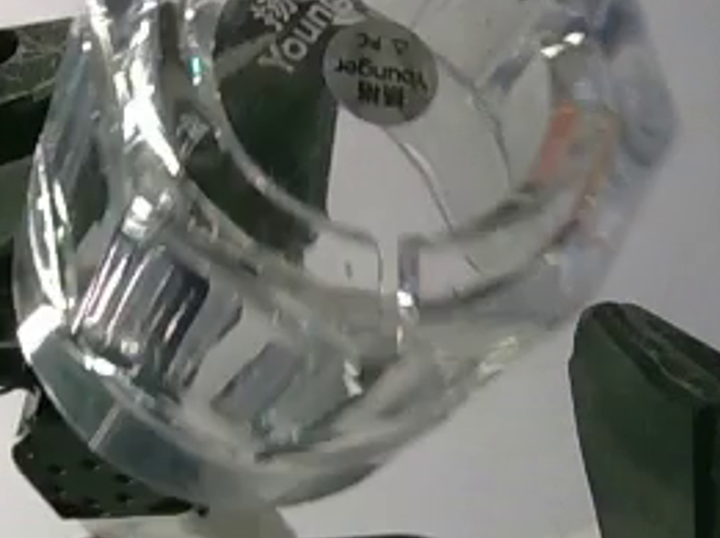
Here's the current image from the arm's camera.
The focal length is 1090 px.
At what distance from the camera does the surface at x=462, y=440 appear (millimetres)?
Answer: 807 millimetres.
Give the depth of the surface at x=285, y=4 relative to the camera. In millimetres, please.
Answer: 120 millimetres.
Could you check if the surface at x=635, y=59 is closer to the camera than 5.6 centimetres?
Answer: No.
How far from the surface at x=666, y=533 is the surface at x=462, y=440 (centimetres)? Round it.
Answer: 70 centimetres.
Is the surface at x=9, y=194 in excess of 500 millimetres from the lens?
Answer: No.
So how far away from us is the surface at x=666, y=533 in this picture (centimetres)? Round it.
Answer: 12 centimetres.
